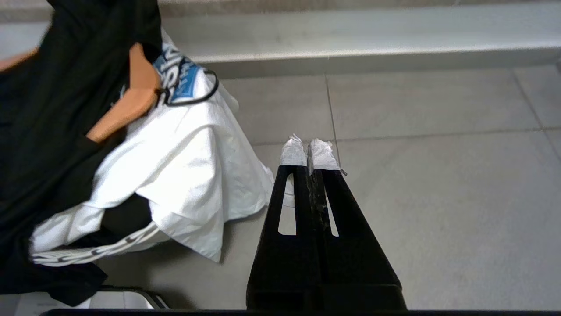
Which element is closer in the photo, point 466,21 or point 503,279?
point 503,279

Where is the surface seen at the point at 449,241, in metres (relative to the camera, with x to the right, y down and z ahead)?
(0.389, 0.197, 0.659)

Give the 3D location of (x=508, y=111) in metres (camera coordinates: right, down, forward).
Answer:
(0.645, -0.128, 0.808)

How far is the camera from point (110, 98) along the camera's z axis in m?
0.42

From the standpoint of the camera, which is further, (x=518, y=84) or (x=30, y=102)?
(x=518, y=84)

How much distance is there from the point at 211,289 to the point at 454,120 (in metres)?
0.77

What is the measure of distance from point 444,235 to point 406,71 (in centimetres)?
49.3

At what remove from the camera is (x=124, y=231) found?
37.6 centimetres

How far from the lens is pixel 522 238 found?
26.24 inches

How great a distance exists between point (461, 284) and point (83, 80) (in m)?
0.82

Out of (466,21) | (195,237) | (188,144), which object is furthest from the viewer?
(466,21)

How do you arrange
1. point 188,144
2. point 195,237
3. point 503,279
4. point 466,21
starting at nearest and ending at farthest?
point 188,144 → point 195,237 → point 503,279 → point 466,21

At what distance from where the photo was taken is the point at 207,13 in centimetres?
65.3

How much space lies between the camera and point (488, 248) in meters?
0.66

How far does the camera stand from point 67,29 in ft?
1.42

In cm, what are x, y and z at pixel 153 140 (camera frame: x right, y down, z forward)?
(-16.6, -2.1, 36.2)

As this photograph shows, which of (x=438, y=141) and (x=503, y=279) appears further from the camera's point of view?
(x=438, y=141)

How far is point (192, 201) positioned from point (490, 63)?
0.96 meters

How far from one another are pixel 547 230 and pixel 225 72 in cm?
91.8

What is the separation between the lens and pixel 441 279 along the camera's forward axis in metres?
0.63

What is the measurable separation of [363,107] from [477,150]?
321 millimetres

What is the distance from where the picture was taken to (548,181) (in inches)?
28.58

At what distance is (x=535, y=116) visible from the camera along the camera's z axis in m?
0.80
